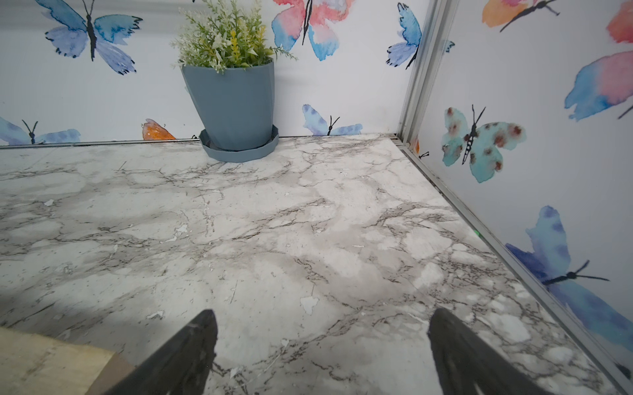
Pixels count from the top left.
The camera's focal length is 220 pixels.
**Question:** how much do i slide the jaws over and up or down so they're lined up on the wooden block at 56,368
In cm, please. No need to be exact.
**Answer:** 14 to the left, then 4 down

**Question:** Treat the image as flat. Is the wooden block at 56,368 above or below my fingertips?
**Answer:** below

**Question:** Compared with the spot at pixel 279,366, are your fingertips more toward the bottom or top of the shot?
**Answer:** top

